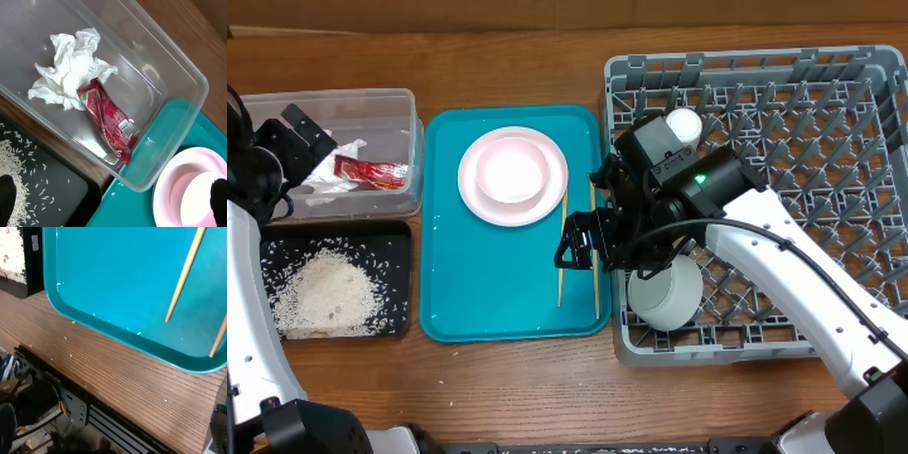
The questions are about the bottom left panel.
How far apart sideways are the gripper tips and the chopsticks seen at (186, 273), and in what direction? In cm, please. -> 8.0 cm right, roughly.
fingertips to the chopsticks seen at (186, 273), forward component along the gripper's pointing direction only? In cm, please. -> Approximately 15.9 cm.
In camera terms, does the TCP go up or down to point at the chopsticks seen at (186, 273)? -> Needs to go up.
